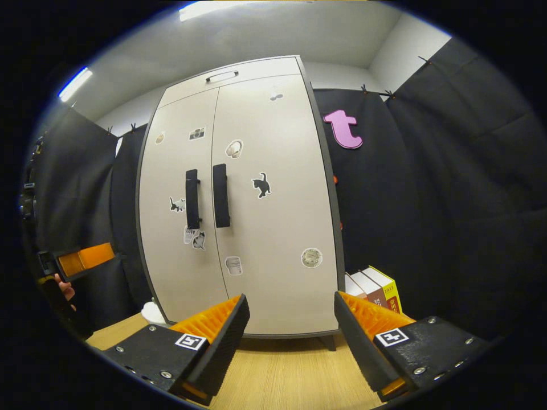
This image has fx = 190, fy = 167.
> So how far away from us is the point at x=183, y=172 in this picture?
404 millimeters
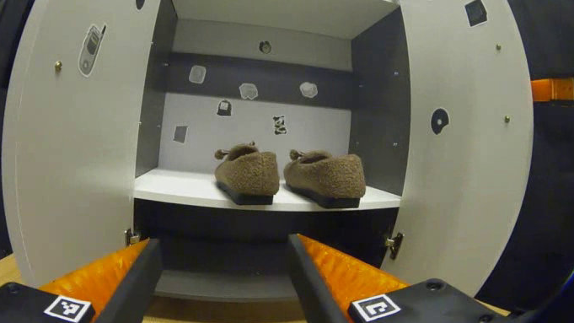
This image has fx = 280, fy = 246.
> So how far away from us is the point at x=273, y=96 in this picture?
655 millimeters
